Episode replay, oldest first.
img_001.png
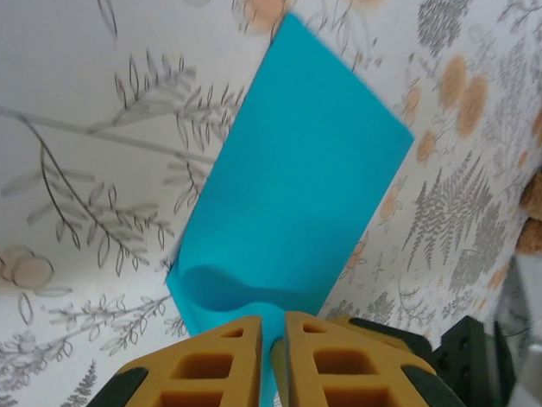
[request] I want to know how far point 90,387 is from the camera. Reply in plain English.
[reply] Point 90,387 sits about 0.110 m away.
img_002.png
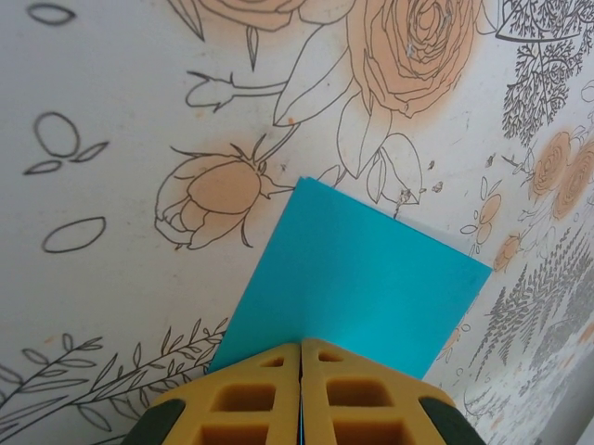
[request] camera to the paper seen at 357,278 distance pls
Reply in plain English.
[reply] The depth is 0.094 m.
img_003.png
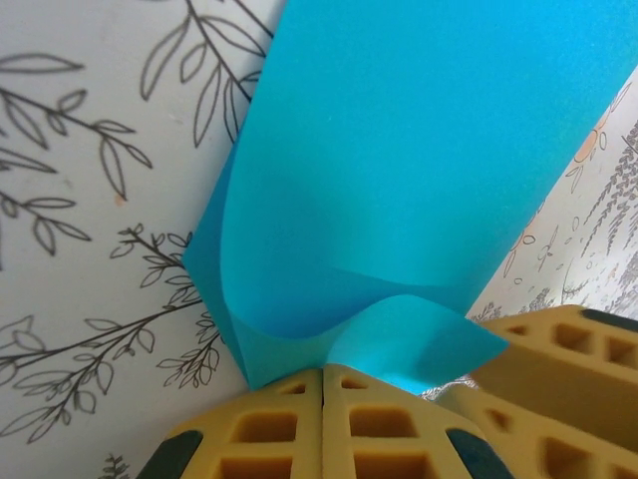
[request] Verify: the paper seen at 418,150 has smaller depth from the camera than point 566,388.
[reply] yes
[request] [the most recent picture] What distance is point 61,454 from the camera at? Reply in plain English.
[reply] It's roughly 0.061 m from the lens.
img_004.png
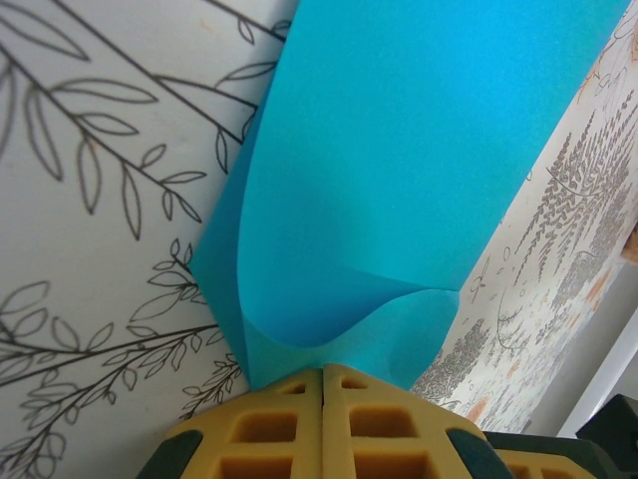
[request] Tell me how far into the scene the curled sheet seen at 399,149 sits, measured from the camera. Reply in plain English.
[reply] That's 0.076 m.
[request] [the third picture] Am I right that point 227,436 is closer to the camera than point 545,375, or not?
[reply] yes
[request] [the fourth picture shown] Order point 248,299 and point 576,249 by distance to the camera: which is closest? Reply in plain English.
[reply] The closer one is point 248,299.
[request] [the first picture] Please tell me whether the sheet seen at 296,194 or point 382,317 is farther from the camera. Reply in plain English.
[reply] Point 382,317, it's more distant.
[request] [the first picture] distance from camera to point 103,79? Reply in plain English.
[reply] It's 0.083 m away.
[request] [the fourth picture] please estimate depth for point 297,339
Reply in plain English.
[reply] About 0.081 m from the camera.
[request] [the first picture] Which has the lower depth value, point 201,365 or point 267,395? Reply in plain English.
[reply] Point 201,365 is nearer.
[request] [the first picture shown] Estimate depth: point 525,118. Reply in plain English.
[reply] 0.309 m from the camera.
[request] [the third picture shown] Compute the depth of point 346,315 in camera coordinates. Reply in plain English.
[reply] 0.088 m, roughly.
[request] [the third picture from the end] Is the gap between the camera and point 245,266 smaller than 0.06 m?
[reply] no
